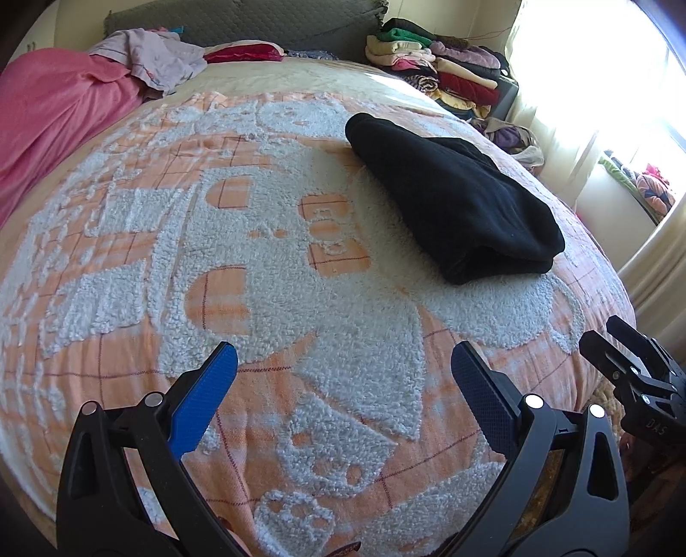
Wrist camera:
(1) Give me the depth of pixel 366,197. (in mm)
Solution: Around 265 millimetres
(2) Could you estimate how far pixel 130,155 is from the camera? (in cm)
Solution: Around 26.5 centimetres
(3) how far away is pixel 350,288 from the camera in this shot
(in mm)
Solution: Around 183 millimetres
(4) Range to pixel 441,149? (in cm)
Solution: Around 24.9 centimetres
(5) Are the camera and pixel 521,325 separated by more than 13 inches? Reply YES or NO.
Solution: NO
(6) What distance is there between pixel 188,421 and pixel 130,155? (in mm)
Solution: Around 397 millimetres
